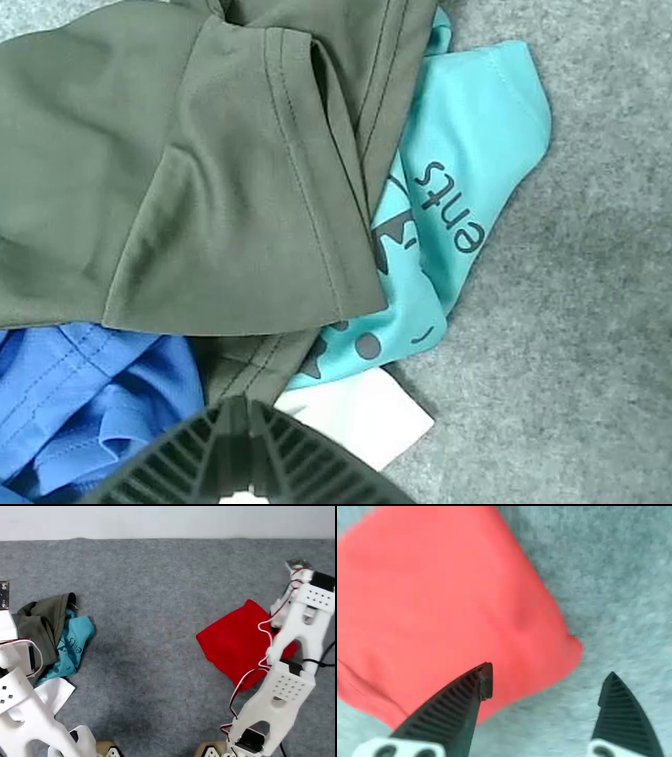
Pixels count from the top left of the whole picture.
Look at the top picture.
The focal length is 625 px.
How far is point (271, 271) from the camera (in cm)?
23.4
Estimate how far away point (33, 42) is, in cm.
26.0
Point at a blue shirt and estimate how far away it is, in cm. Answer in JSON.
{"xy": [11, 418], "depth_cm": 22.8}
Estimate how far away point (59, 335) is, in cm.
21.6
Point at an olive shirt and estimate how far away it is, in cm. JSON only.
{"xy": [120, 168], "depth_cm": 24.8}
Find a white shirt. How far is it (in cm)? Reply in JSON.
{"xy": [352, 418], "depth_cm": 25.7}
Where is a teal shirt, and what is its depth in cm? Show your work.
Location: (454, 196)
Opposite edges: (378, 365), (507, 41)
Size in the image = sqrt((507 - 378)^2 + (365 - 41)^2) = 349 px
True size ≈ 14.3 cm
Distance from the camera = focal length * true size / size in the image = 625 * 14.3 / 349 = 25.6 cm
